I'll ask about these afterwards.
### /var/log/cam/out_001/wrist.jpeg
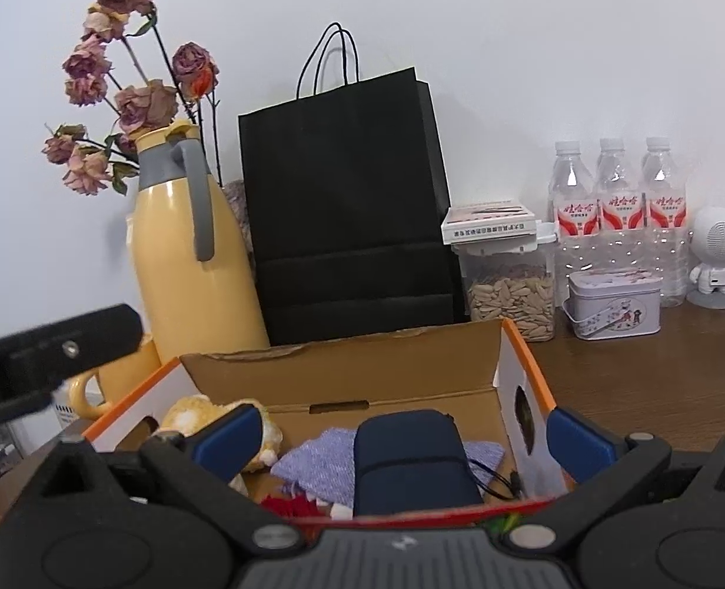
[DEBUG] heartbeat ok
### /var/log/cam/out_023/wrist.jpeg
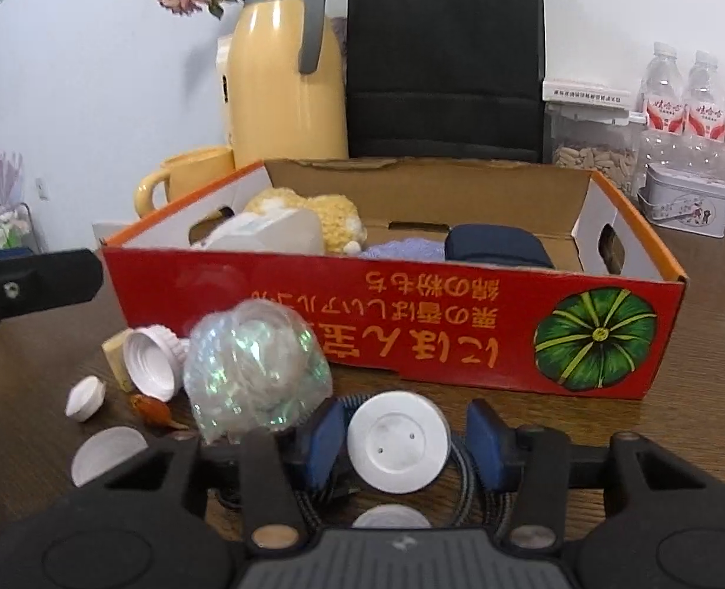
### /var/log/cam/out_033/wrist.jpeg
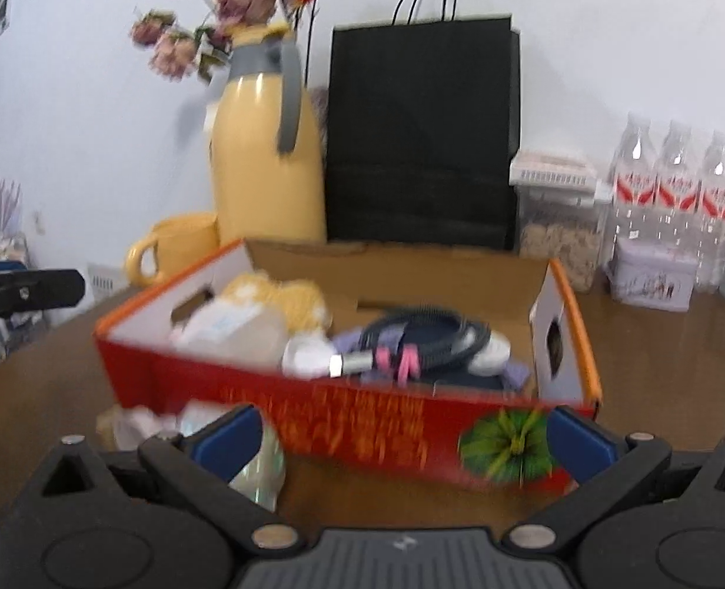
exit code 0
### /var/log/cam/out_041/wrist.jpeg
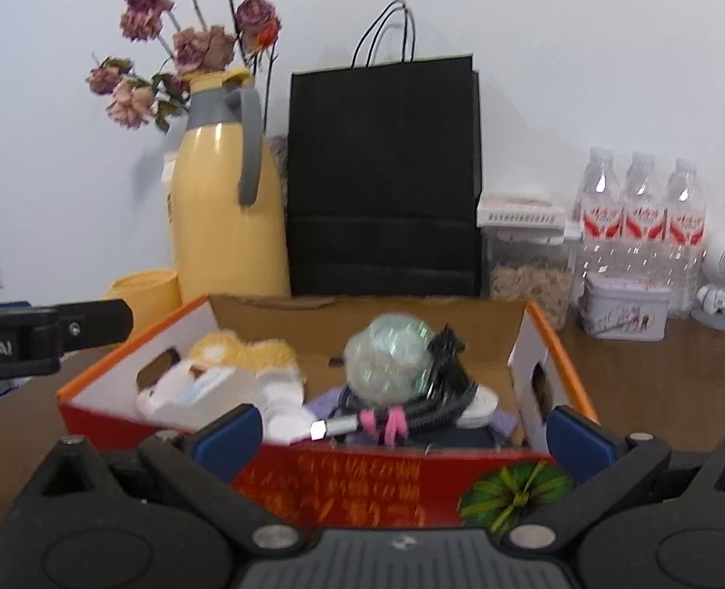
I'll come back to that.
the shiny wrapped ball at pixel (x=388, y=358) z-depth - 25 centimetres
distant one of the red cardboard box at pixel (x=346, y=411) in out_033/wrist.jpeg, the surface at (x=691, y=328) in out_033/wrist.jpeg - the surface at (x=691, y=328) in out_033/wrist.jpeg
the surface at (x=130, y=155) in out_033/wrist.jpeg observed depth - 94 centimetres
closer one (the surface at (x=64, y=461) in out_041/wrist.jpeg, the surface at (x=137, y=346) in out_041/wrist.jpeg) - the surface at (x=64, y=461) in out_041/wrist.jpeg
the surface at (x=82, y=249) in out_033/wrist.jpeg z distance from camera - 119 centimetres
